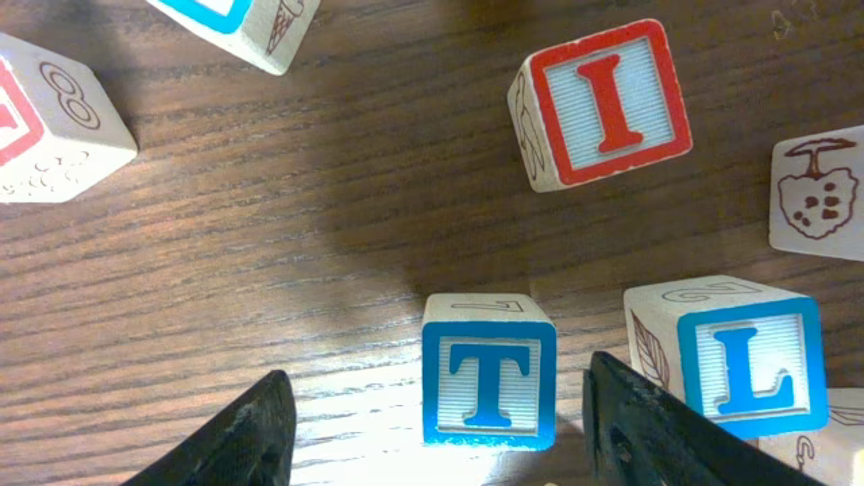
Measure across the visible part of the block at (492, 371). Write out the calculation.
Real span ≈ 2.9 cm
Opposite edges: (423, 371), (555, 371)
Span in pixels = 555 - 423 = 132 px
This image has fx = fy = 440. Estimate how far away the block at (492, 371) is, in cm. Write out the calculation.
Distance from the camera = focal length × real span / span in pixels = 440 × 2.9 / 132 = 9.7 cm
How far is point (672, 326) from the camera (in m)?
0.097
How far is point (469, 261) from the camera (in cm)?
12.6
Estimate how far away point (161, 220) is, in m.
0.129
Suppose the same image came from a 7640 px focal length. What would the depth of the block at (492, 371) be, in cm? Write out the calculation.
Distance from the camera = focal length × real span / span in pixels = 7640 × 2.9 / 132 = 167.8 cm
